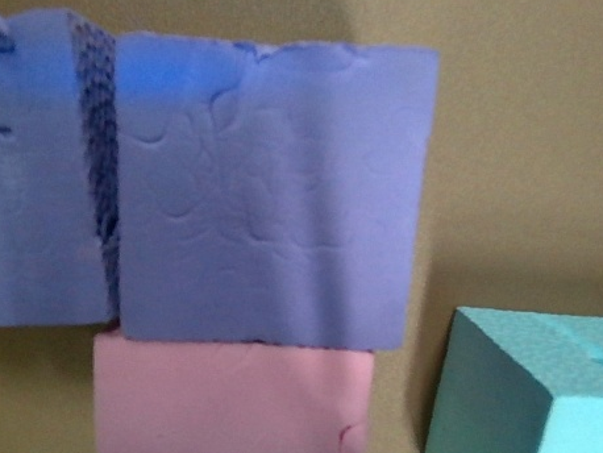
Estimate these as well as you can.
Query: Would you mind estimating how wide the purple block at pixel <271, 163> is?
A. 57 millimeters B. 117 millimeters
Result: A
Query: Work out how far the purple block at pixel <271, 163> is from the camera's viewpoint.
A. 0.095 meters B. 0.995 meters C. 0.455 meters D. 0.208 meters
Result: A
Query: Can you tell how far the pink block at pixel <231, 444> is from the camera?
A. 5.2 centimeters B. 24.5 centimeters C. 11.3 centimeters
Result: C
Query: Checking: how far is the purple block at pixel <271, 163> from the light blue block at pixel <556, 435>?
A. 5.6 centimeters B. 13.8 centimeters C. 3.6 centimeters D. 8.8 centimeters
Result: D
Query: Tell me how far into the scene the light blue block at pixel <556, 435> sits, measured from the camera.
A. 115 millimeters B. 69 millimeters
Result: A
